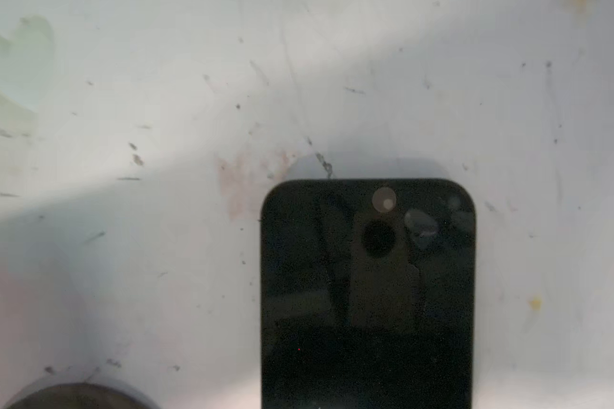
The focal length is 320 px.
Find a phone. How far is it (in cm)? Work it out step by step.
Location: (366, 246)
Edges: (261, 351), (472, 351)
Span in the image = 472 − 261 = 211 px
Actual span ≈ 7.0 cm
Distance = focal length × actual span / span in the image = 320 × 7.0 / 211 = 10.6 cm
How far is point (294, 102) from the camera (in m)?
0.117
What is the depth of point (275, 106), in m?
0.117
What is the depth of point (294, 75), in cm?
11.7
